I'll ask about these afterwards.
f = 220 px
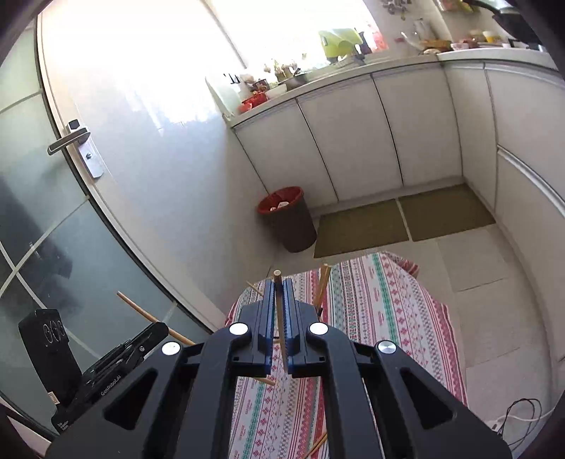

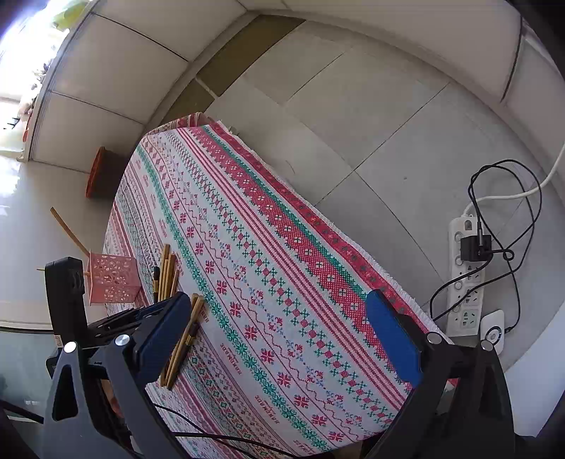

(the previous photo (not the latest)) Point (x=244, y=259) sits 40.6 inches from the camera.
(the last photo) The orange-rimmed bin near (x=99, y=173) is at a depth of 27.7 inches.
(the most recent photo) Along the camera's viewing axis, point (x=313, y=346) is 6.4 inches out.
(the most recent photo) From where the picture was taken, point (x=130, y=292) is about 13.0 inches away.
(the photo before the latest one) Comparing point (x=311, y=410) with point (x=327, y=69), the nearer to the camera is point (x=311, y=410).
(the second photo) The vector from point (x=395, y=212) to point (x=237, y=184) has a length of 12.1 inches.
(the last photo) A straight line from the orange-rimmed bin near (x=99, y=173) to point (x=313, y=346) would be 41.8 inches long.
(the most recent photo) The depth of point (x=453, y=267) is 11.3 inches.
